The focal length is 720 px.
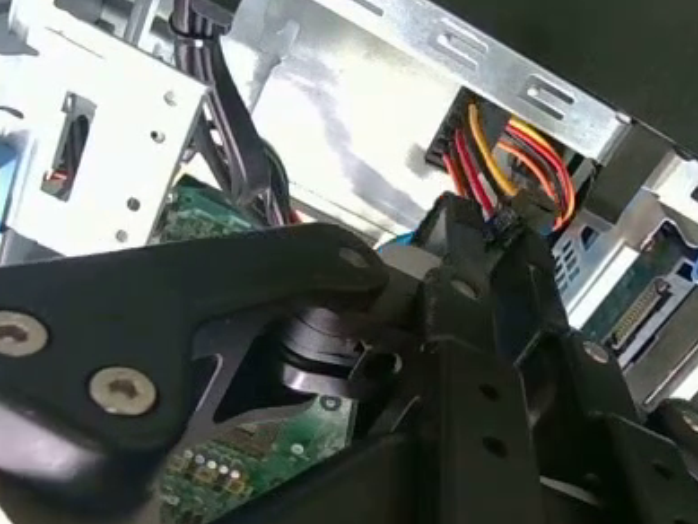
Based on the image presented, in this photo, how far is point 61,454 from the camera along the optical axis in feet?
0.22

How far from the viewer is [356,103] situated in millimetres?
333

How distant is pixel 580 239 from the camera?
0.22 metres

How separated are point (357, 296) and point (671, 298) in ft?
0.37

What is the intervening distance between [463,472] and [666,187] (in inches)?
4.29

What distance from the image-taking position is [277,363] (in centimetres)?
10.7

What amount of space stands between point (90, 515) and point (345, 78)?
0.922ft

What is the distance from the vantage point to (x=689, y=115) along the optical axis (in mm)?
142

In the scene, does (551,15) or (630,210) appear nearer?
(551,15)

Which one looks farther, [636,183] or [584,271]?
[584,271]

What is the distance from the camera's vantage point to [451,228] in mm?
150

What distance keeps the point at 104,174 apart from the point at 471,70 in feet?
0.30

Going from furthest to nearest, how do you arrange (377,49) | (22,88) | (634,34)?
(377,49)
(22,88)
(634,34)

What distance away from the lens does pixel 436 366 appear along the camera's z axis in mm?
94

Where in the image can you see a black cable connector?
(497, 219)

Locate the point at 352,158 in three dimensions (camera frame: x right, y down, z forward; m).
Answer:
(0.002, -0.049, 0.346)

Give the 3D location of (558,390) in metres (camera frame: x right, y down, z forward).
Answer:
(0.035, 0.021, 0.114)

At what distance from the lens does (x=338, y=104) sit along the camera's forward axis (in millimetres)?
335
